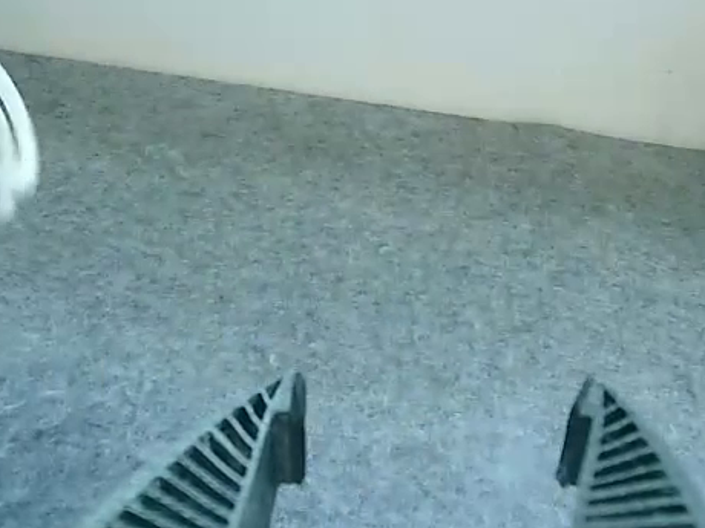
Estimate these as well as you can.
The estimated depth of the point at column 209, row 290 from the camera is 381 millimetres.
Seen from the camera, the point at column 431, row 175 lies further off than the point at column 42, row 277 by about 110 millimetres.
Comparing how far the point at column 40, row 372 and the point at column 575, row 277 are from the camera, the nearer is the point at column 40, row 372.
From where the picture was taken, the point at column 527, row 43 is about 506 millimetres away.
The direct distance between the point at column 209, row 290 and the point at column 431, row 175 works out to 185 millimetres.
